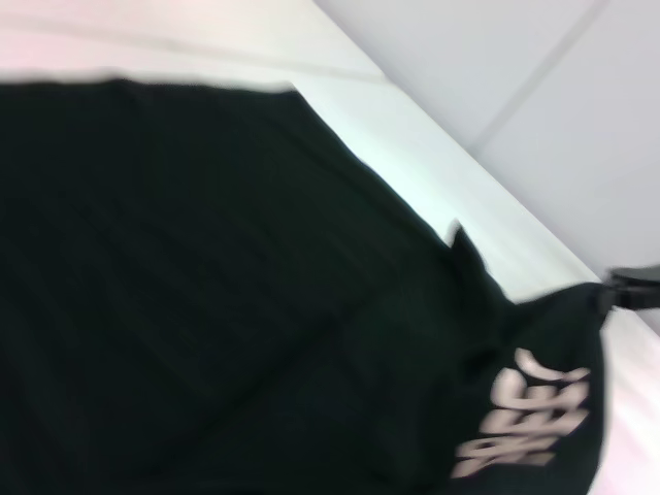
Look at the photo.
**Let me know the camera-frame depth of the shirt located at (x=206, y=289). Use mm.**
365mm

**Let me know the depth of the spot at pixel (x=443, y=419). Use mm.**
398mm

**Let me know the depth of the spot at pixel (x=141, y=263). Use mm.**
349mm

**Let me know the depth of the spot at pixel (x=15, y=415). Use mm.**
245mm

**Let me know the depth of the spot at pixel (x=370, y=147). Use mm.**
708mm

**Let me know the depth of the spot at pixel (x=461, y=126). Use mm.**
957mm

